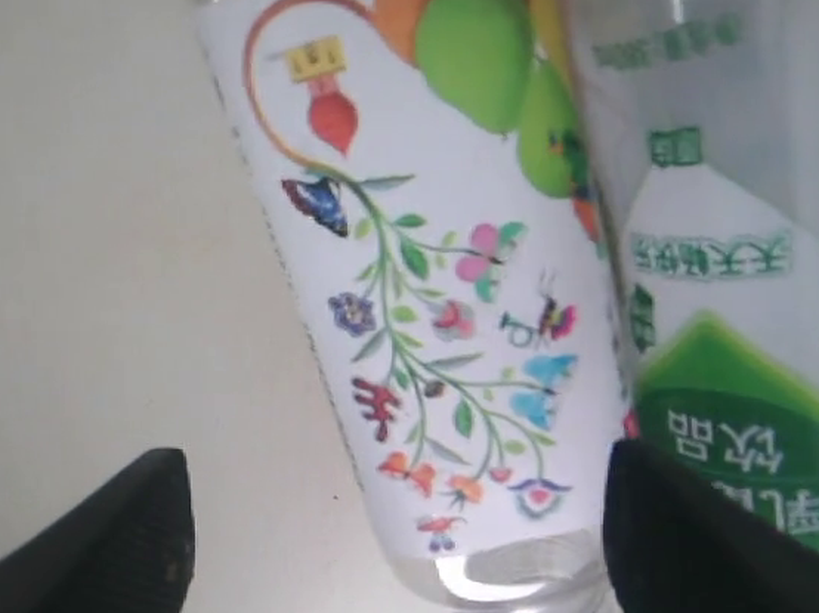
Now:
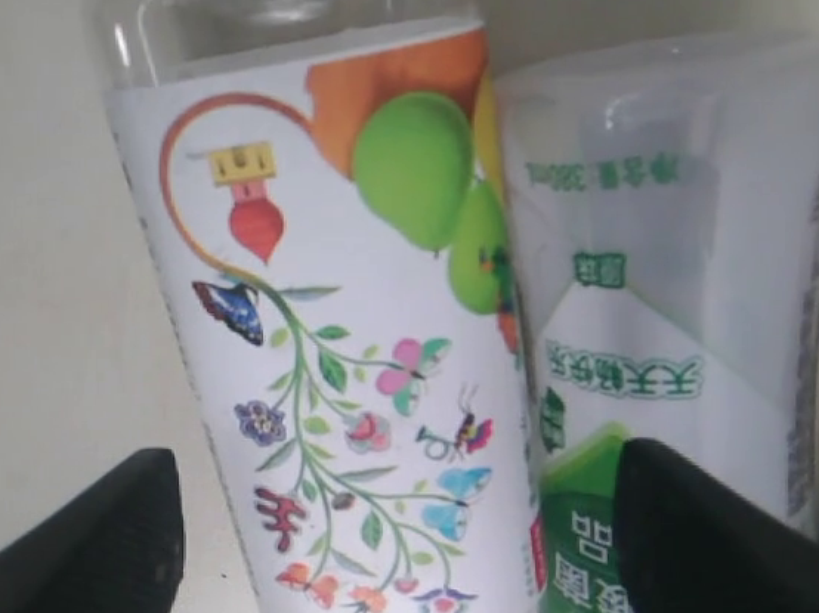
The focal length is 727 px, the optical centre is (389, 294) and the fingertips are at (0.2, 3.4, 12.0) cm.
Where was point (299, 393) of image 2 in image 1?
[385, 283]
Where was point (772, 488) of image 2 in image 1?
out of view
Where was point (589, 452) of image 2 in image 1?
[681, 345]
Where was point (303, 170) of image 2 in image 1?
[371, 61]
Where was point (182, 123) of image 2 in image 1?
[259, 26]
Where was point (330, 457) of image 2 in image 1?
[419, 345]
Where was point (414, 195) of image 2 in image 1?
[477, 78]
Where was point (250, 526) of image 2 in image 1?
[351, 417]
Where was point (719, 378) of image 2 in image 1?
[809, 251]
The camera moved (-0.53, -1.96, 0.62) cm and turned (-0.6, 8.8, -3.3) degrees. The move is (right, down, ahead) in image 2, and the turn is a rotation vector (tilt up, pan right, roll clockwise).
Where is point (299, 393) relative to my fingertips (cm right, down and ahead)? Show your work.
In image 1: (385, 283)
Lens distortion: small
Corrected for the turn = (385, 283) rotated by (0.6, -8.8, 3.3) degrees = (273, 272)
Disparity in y = 272 - 393 = -121 px
Pixels from centre = 272 - 294 = -22 px
Depth = (focal length * move down - pixels from centre * move ahead) / disparity = (727 * (-1.96) - (-22) * 0.62) / (-121) = (-1424.92 - (-13.64)) / (-121) = -1411.28 / (-121) = 11.7 cm
Right of the camera = (x - centre x) * depth / focal length = (299 - 389) * 11.7 / 727 = -1.4 cm
Down from the camera = (y - centre y) * depth / focal length = (393 - 294) * 11.7 / 727 = 1.6 cm
From the fingertips = (right, down, depth) - fingertips = (-1.4, 1.6, 11.7) - (0.2, 3.4, 12.0) = (-1.6, -1.8, -0.3) cm
Is that point where the fingertips would close? maybe
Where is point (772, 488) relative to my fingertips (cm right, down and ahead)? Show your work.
In image 1: out of view, so can't triangulate
Depth: about 13.7 cm
Right of the camera = (x - centre x) * depth / focal length = (772 - 389) * 13.7 / 727 = 7.2 cm
Down from the camera = (y - centre y) * depth / focal length = (488 - 294) * 13.7 / 727 = 3.7 cm
From the fingertips = (right, down, depth) - fingertips = (7.2, 3.7, 13.7) - (0.2, 3.4, 12.0) = (7.0, 0.3, 1.7) cm
Is that point where the fingertips would close? no
